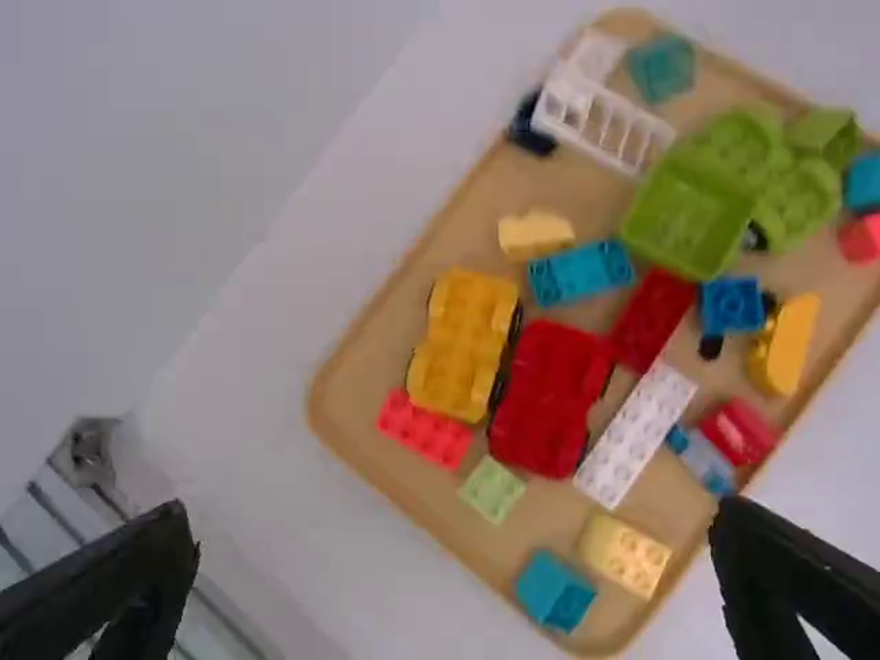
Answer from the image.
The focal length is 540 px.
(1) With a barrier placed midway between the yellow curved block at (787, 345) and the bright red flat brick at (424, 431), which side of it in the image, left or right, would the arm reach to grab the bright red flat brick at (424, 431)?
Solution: left
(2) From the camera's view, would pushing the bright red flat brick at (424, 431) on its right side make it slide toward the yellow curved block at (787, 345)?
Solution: no
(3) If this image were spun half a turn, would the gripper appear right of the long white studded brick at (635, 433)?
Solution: yes
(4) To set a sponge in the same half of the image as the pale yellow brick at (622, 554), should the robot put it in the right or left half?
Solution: right
